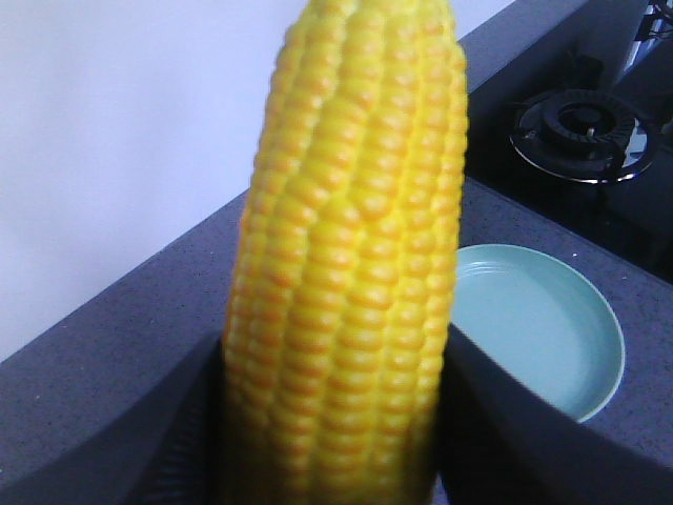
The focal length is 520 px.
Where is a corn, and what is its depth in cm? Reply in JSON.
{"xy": [334, 337], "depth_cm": 9.1}
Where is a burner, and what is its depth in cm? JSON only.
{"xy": [580, 136], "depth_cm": 64.7}
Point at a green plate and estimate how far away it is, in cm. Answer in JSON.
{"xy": [529, 309], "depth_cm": 52.3}
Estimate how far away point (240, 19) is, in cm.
54.4
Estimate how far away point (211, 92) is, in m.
0.56
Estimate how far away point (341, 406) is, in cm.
9.0
